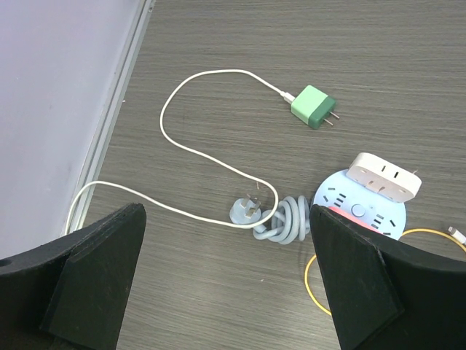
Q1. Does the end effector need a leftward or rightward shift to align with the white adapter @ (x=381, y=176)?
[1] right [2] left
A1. [1] right

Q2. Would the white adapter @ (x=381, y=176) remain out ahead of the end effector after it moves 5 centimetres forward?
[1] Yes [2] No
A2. [1] Yes

